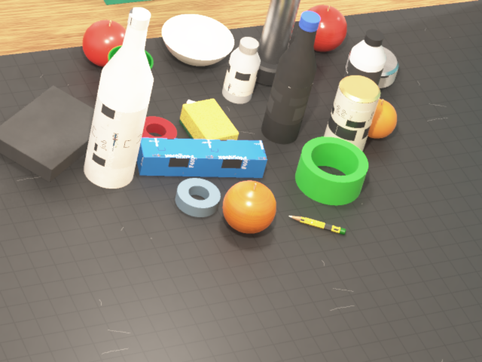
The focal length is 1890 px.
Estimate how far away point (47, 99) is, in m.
2.924
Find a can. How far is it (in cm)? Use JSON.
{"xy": [353, 110], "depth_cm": 293.2}
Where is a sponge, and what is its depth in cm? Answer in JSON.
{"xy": [206, 121], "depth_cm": 294.1}
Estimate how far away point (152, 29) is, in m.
4.177
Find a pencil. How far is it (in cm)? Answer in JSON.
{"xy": [319, 225], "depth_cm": 285.9}
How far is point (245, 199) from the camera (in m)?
2.778
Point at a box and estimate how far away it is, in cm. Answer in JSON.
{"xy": [47, 133], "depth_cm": 286.4}
